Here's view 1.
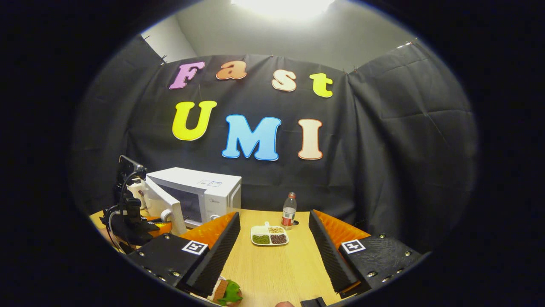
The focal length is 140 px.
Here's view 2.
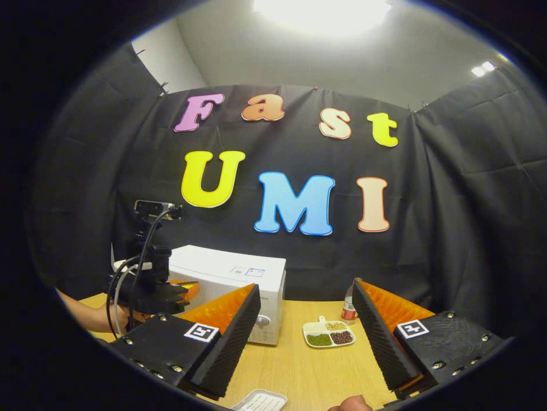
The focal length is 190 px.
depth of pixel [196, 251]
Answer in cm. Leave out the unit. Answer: 64.2
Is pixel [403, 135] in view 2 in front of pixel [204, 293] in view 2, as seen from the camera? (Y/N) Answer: N
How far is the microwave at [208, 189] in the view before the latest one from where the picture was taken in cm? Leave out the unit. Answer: 41.0
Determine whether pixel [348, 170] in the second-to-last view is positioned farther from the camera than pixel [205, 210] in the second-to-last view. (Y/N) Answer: Y
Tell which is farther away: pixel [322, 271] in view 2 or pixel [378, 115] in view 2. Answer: pixel [378, 115] in view 2
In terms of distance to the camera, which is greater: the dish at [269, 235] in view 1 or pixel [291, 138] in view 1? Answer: pixel [291, 138] in view 1
